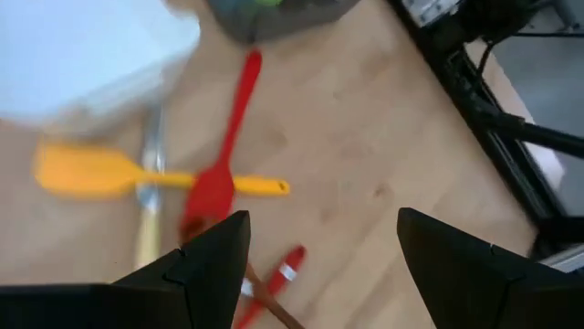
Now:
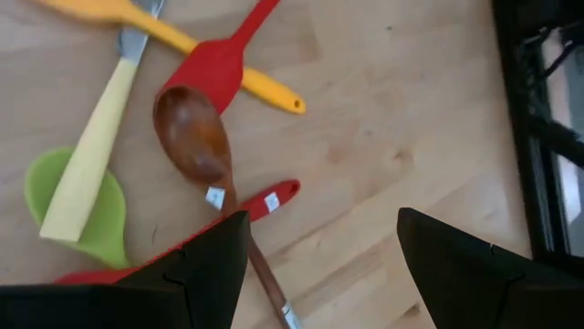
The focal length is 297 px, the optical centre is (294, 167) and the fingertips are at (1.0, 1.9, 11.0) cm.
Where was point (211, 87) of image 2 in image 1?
[214, 206]
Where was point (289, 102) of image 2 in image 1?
[276, 188]
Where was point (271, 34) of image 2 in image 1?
[245, 143]
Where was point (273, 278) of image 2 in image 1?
[298, 324]
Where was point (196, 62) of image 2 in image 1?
[200, 192]
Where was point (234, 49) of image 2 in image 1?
[222, 169]
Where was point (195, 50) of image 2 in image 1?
[196, 183]
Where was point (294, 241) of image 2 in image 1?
[314, 299]
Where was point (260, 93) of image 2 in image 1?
[251, 191]
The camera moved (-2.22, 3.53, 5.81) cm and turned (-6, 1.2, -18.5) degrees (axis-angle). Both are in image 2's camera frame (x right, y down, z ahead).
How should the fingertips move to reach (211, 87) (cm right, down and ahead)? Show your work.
Match in image 1: (214, 206)
Lens distortion: small
Without the rotation = (214, 206) rotated by (6, -1.2, 18.5) degrees = (204, 147)
Parallax in y = 147 - 87 = 60 px
Pixels from centre = 147 - 167 = -20 px
Depth = (focal length * move down - pixels from centre * move ahead) / parallax = (297 * 3.53 - (-20) * 5.81) / 60 = (1048.41 - (-116.2)) / 60 = 1164.61 / 60 = 19.4 cm
Right of the camera = (x - centre x) * depth / focal length = (211 - 294) * 19.4 / 297 = -5.4 cm
Down from the camera = (y - centre y) * depth / focal length = (87 - 167) * 19.4 / 297 = -5.2 cm
Offset = (right, down, depth) - fingertips = (-5.4, -5.2, 19.4) - (1.0, 1.9, 11.0) = (-6.4, -7.1, 8.4) cm
Between the fingers? no
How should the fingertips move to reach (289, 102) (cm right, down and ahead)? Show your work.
Match in image 1: (276, 188)
Lens distortion: small
Without the rotation = (276, 188) rotated by (6, -1.2, 18.5) degrees = (269, 150)
Parallax in y = 150 - 102 = 48 px
Pixels from centre = 150 - 167 = -17 px
Depth = (focal length * move down - pixels from centre * move ahead) / parallax = (297 * 3.53 - (-17) * 5.81) / 48 = (1048.41 - (-98.77)) / 48 = 1147.18 / 48 = 23.9 cm
Right of the camera = (x - centre x) * depth / focal length = (289 - 294) * 23.9 / 297 = -0.4 cm
Down from the camera = (y - centre y) * depth / focal length = (102 - 167) * 23.9 / 297 = -5.2 cm
Offset = (right, down, depth) - fingertips = (-0.4, -5.2, 23.9) - (1.0, 1.9, 11.0) = (-1.4, -7.1, 12.9) cm
Between the fingers? no
